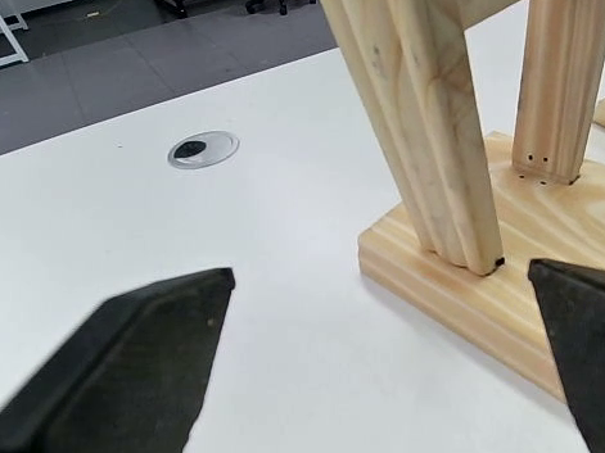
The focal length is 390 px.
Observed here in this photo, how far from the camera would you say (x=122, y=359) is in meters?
0.062

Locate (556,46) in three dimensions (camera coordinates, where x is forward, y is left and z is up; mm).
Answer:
(177, -120, 86)

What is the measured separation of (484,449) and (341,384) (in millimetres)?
70

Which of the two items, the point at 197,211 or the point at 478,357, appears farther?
the point at 197,211

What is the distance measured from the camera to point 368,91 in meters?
0.140

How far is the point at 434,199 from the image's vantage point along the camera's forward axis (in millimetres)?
156

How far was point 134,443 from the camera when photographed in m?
0.062

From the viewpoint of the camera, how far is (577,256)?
17.5cm

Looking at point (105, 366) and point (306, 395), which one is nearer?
point (105, 366)

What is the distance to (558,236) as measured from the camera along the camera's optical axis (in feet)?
0.610

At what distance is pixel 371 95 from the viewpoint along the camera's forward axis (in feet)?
0.459

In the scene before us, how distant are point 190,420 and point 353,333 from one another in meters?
0.137

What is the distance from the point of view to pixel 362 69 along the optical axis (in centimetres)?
13.4

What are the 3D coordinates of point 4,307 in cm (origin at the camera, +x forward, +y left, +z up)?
(26.6, 18.2, -5.1)

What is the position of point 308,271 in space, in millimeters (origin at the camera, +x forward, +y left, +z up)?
(245, -4, -28)

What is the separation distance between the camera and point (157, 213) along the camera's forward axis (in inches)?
12.60

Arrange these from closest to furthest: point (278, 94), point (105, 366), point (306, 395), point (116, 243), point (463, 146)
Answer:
1. point (105, 366)
2. point (463, 146)
3. point (306, 395)
4. point (116, 243)
5. point (278, 94)

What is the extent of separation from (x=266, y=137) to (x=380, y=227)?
0.676 ft

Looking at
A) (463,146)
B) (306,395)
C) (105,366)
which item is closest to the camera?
(105,366)

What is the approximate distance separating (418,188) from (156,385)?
4.90 inches

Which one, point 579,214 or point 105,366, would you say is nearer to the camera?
point 105,366

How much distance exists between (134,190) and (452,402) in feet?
0.974

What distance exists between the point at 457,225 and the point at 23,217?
1.097 feet
